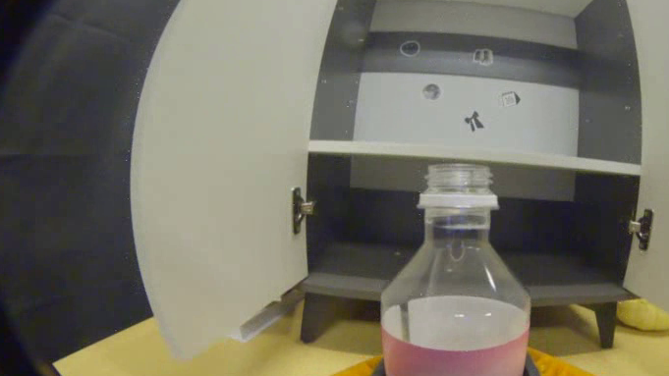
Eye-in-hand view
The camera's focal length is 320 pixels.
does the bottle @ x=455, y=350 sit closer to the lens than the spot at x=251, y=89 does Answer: Yes
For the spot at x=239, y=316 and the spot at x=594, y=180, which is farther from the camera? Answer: The spot at x=594, y=180
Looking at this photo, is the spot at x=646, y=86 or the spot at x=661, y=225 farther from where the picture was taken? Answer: The spot at x=646, y=86
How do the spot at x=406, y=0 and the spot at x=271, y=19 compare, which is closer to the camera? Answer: The spot at x=271, y=19
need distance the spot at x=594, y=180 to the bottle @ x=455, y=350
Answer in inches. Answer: About 21.2in
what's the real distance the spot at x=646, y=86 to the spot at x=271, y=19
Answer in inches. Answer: About 19.9in
